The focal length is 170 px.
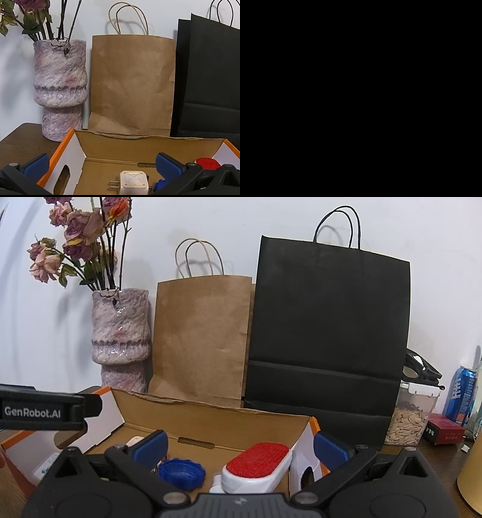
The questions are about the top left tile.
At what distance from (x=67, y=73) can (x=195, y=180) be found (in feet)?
1.016

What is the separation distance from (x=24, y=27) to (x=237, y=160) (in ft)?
1.679

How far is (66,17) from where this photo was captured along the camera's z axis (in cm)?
40.8

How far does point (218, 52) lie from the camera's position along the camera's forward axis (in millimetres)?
320

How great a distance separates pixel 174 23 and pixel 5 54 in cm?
51.9

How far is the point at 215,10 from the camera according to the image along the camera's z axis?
0.390m

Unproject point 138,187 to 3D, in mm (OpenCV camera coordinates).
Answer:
(29, 129, 216)

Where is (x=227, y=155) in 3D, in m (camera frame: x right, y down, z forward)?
(0.225, 0.111, 0.275)

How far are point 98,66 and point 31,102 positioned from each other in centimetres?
25.2

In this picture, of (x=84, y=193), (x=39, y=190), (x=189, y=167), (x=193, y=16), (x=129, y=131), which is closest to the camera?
(x=39, y=190)

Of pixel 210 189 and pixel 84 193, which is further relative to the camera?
pixel 84 193

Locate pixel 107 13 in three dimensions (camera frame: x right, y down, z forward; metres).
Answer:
(-0.028, -0.224, 0.407)

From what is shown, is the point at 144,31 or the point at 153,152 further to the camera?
the point at 144,31

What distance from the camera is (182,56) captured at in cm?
35.7

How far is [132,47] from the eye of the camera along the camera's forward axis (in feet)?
1.231

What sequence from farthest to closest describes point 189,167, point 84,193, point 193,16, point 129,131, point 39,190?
point 129,131
point 193,16
point 84,193
point 189,167
point 39,190

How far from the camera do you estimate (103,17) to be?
409mm

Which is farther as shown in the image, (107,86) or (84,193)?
(107,86)

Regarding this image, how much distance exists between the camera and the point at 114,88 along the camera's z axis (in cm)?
39.3

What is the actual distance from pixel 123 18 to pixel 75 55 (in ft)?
0.574

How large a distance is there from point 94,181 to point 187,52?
319mm

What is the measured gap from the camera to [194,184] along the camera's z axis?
0.258 ft

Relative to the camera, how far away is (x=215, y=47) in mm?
318
